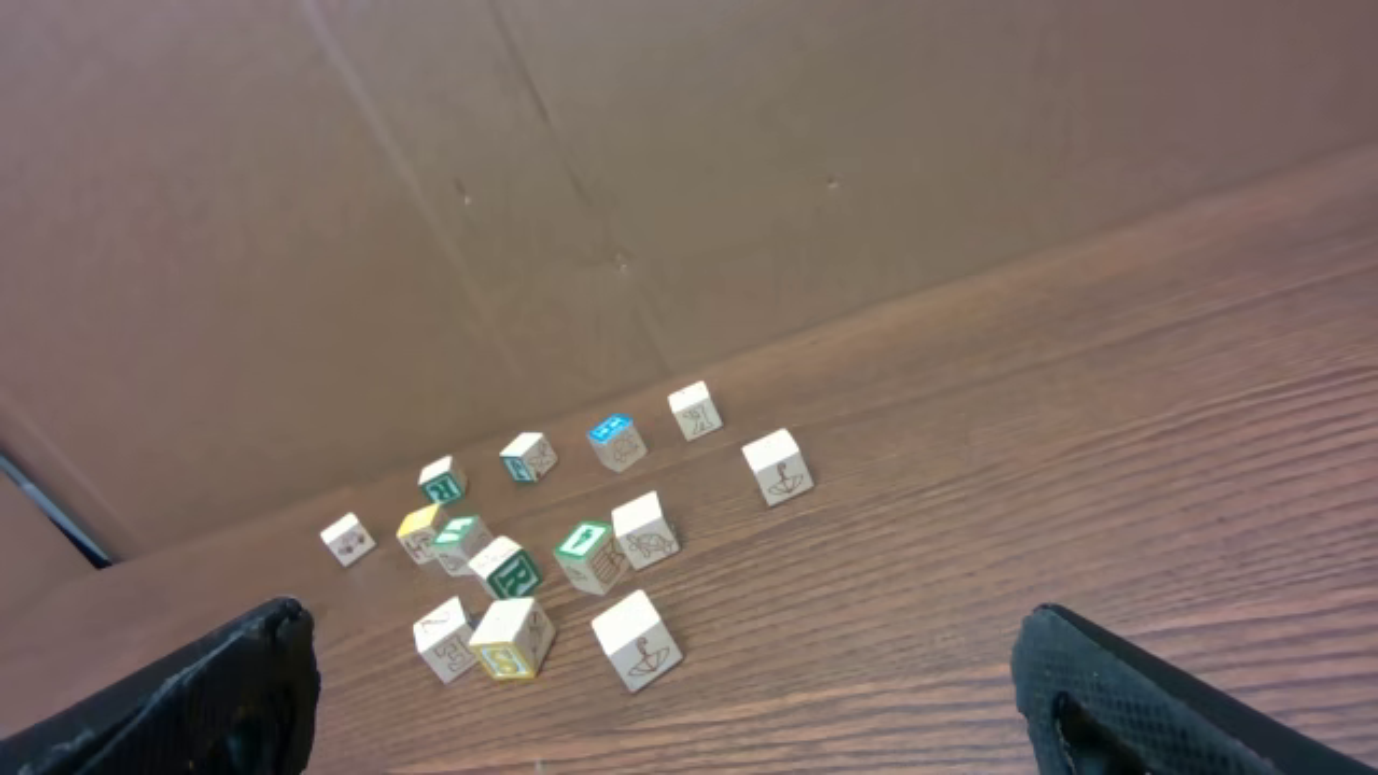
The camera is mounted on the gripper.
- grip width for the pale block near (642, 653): 3 cm
